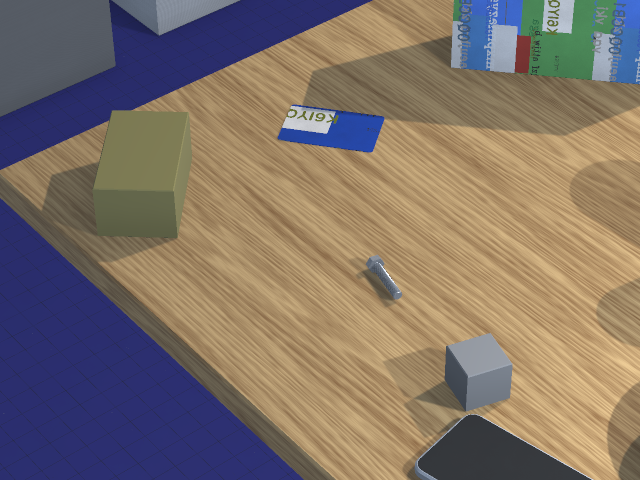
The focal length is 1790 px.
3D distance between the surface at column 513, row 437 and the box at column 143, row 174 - 0.38 m
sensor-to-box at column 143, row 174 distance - 1.46 m
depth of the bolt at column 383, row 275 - 1.43 m
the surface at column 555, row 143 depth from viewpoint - 1.57 m
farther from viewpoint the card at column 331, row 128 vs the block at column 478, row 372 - the card
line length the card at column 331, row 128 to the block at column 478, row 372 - 0.36 m
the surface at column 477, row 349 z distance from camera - 1.32 m
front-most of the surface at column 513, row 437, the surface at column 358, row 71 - the surface at column 513, row 437
